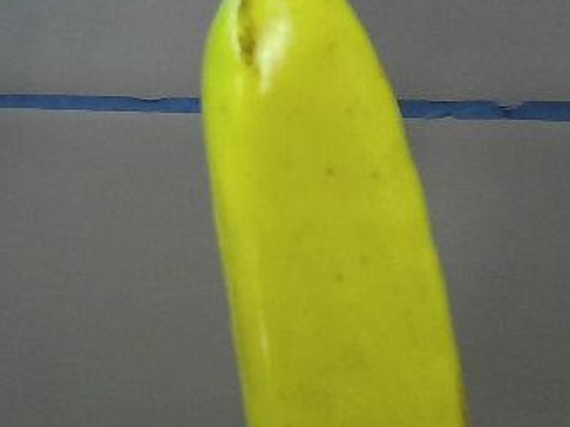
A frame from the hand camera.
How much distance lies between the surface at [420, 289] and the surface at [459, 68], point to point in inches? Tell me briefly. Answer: Just about 12.3 inches.
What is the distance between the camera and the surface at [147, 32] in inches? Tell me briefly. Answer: 20.1 inches.
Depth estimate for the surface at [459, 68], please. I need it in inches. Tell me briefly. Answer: Approximately 16.5 inches.
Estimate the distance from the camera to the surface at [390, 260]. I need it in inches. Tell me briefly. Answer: 5.1 inches from the camera.
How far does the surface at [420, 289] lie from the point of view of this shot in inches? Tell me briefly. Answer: Its depth is about 5.1 inches.
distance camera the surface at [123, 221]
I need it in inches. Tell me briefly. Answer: It's 19.9 inches away.
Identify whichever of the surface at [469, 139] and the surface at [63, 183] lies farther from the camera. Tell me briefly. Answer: Probably the surface at [63, 183].
